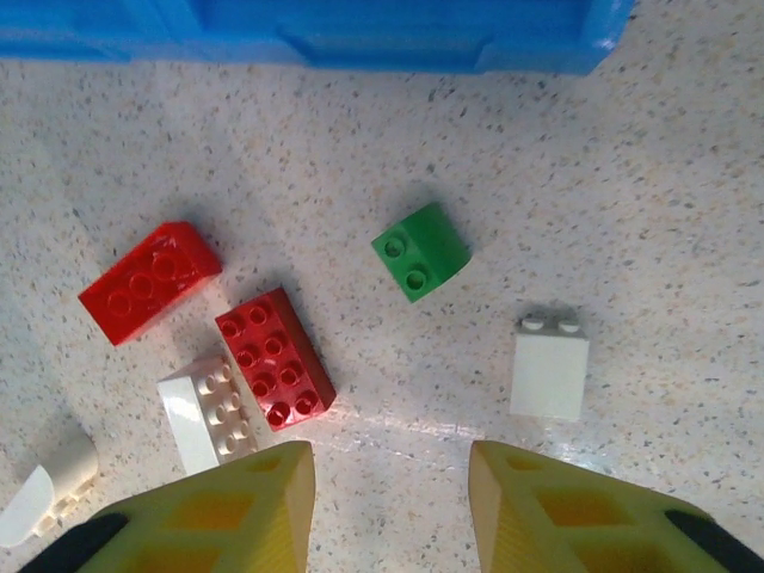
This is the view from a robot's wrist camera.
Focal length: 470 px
Sweeping sideways from the photo's centre, which direction gets you to the red plastic brick @ (171, 265) before you hit the edge, right or left?
Left
After a 180-degree roll of the camera about its lens axis, is the red plastic brick @ (171, 265) pictured to the left or right of the small green brick @ (423, 251)?
Right
